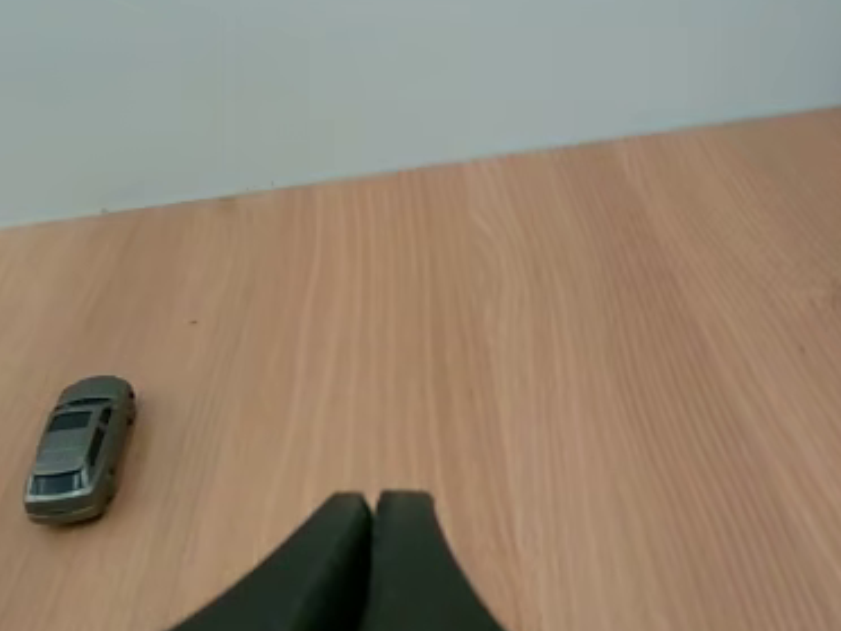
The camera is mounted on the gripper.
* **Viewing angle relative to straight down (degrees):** 54
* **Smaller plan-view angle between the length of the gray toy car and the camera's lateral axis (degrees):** 88
